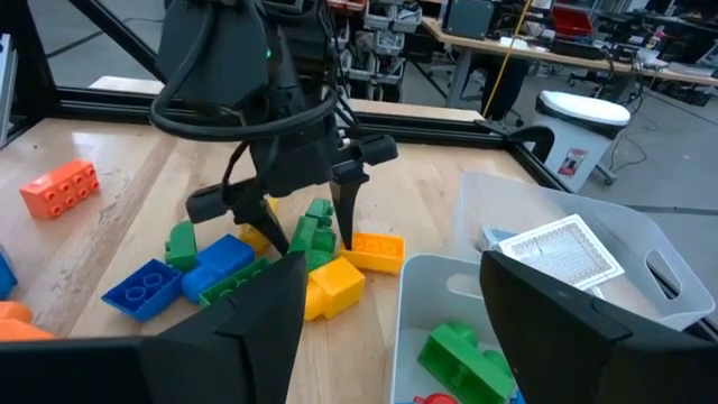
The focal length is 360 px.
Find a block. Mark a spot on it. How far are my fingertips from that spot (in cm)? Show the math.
Where the fingertips would meet: at (396, 266), depth ≈ 10.9 cm
Block: at (68, 184), depth ≈ 35.1 cm
Forward = object depth - fingertip depth = 35.1 - 10.9 = 24.2 cm
Right of the fingertips ≈ -29.6 cm
Down from the fingertips ≈ -3.8 cm
Distance = √(forward² + right² + down²) = √(24.2² + (-29.6)² + (-3.8)²) = 38.4 cm
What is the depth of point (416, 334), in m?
0.297
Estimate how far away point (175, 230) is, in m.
0.314
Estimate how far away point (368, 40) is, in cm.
205.0
